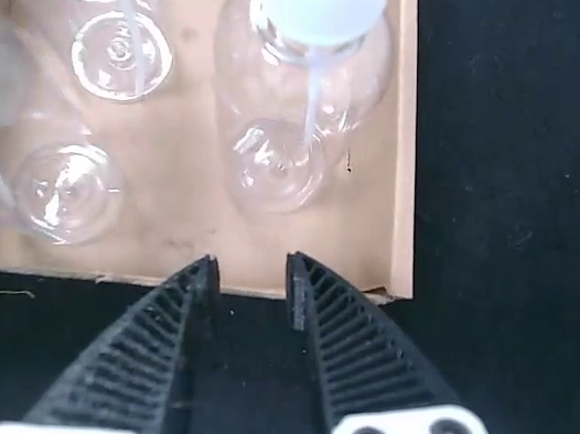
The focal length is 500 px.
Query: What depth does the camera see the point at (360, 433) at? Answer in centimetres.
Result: Around 7.9 cm
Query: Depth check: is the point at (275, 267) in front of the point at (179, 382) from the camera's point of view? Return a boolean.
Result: False
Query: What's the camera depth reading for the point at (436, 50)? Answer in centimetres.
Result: Around 20.7 cm
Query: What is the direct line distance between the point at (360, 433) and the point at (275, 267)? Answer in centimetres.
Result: Around 10.7 cm
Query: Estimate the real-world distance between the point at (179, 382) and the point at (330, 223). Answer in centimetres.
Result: Around 10.6 cm
